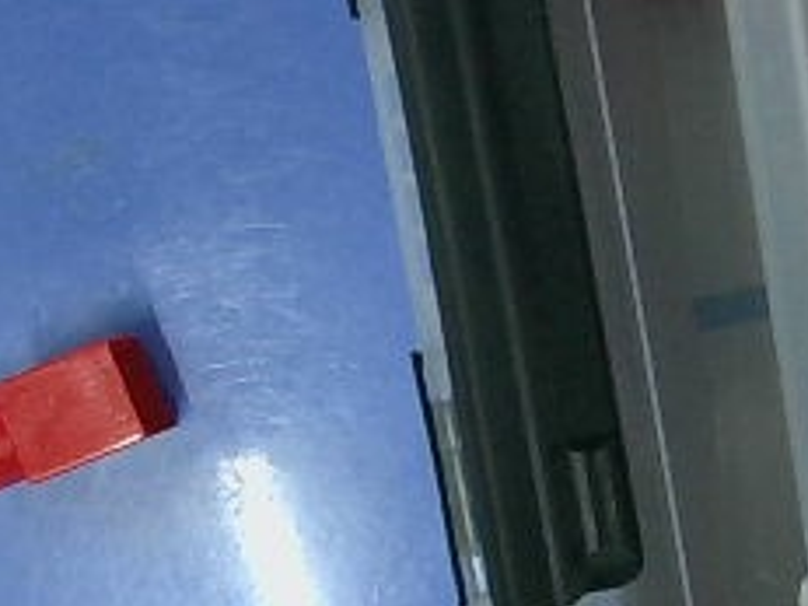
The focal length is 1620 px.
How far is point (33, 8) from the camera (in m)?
0.49
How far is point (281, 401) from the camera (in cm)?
49.7
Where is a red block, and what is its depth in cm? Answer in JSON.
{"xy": [89, 404], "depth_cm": 47.0}
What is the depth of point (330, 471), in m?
0.50
